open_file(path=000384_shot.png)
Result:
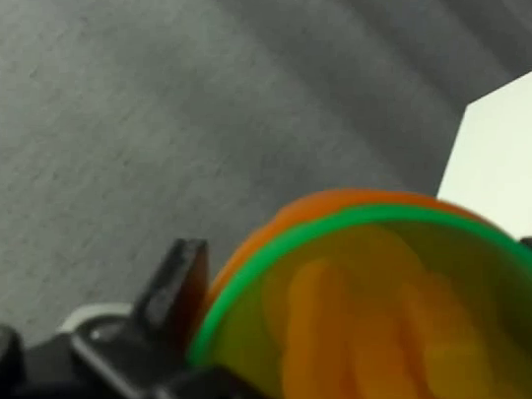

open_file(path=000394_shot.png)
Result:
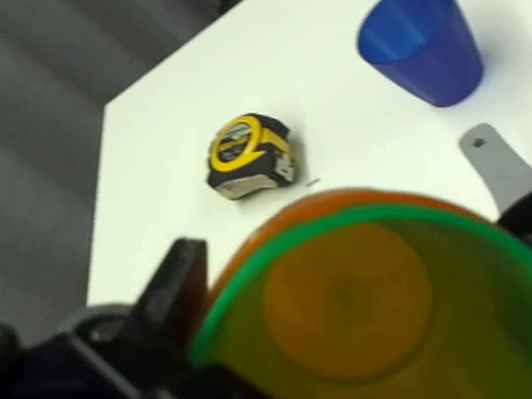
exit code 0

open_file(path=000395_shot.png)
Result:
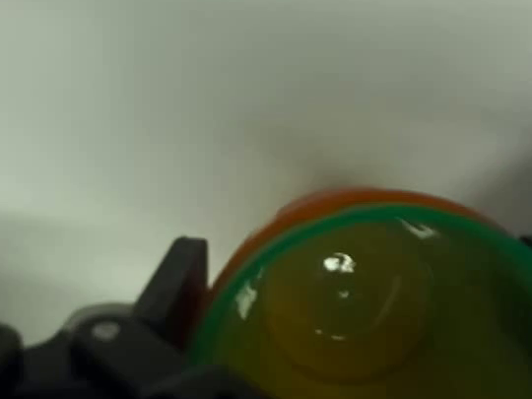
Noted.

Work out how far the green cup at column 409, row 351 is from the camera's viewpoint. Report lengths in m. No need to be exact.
About 0.2 m

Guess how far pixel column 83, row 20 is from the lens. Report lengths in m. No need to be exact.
About 0.2 m

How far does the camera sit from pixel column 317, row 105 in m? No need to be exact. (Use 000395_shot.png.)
About 0.2 m

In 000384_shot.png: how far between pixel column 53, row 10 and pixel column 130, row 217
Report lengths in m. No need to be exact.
About 0.4 m

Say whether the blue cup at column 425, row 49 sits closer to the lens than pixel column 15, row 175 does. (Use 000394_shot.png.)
Yep

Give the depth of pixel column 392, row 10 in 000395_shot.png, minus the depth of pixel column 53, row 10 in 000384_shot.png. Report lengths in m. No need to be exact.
-1.0 m

